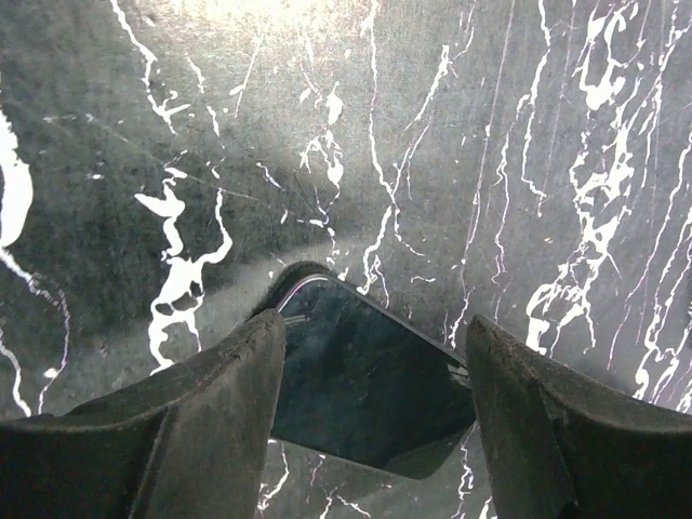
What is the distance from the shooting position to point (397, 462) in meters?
0.248

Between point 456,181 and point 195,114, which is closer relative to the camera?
point 195,114

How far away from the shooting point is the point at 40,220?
13.4cm

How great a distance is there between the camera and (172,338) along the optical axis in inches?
6.52

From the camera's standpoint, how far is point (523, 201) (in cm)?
21.3

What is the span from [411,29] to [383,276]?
0.305ft

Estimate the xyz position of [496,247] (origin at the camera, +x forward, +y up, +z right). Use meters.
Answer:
(0.218, 0.006, 0.072)

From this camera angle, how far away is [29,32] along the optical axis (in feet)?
0.383

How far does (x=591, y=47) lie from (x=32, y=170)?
8.29 inches

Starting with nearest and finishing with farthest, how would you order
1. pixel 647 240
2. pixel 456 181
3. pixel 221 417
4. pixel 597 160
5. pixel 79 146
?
pixel 221 417 → pixel 79 146 → pixel 456 181 → pixel 597 160 → pixel 647 240

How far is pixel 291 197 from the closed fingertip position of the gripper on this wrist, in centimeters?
5.1

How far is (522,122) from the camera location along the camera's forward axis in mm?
194

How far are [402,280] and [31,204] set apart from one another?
131mm

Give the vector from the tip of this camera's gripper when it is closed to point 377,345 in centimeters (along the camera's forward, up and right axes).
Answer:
(5.9, -1.9, 0.6)

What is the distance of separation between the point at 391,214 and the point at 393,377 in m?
0.082

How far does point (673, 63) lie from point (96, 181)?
25.9 centimetres

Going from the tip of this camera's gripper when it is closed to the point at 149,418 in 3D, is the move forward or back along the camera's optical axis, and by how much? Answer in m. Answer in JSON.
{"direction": "back", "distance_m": 0.082}

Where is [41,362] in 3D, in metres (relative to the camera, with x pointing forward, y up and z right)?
(0.150, -0.032, -0.093)

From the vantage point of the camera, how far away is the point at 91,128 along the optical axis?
0.426ft

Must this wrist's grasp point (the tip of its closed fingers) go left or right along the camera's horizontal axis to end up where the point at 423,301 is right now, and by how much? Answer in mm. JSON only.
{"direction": "right", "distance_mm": 27}

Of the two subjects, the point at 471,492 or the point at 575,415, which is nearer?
the point at 575,415

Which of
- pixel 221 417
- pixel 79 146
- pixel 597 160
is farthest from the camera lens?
pixel 597 160

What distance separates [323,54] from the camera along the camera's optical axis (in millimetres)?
148

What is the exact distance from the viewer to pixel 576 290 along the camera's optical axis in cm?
26.3

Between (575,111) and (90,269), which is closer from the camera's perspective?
(90,269)

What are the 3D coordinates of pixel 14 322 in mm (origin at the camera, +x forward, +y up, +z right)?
(142, -18, -96)

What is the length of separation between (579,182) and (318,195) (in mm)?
139
